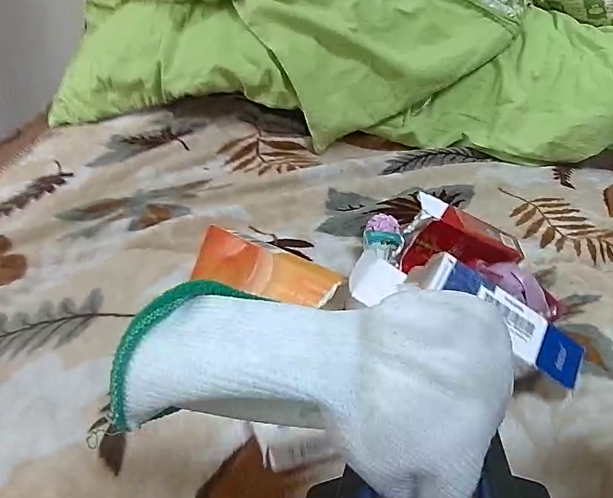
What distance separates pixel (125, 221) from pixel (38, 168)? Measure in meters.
Just about 0.25 m.
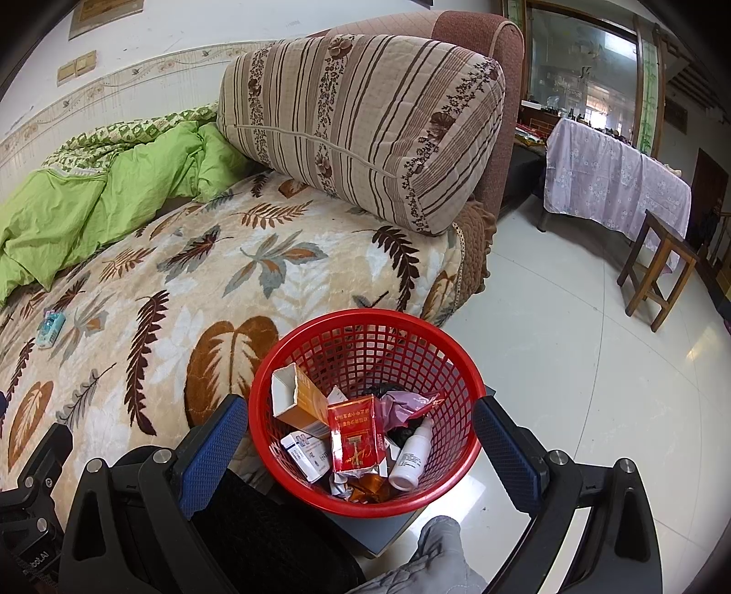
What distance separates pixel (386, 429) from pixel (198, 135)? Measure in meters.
Just about 0.96 m.
